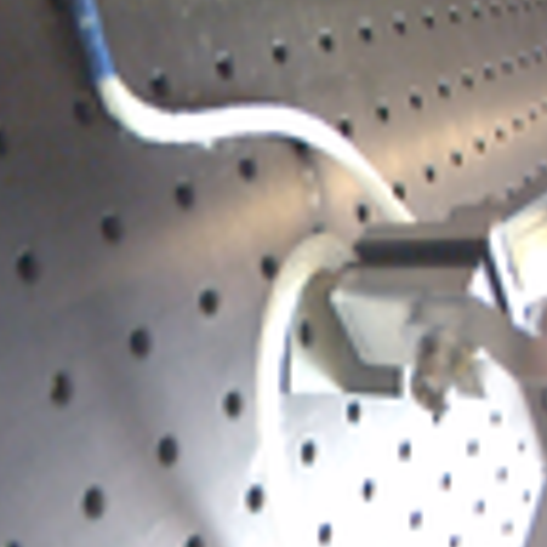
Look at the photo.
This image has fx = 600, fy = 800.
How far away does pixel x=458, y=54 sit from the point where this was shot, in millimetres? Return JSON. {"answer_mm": 275}
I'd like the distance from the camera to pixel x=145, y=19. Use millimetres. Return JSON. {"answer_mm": 164}
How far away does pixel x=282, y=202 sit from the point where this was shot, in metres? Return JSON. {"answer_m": 0.194}
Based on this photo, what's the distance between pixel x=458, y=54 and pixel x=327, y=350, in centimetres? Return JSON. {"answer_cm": 14.3}
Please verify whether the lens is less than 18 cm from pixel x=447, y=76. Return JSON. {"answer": false}
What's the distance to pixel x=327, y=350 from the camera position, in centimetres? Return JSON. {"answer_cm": 20.0}
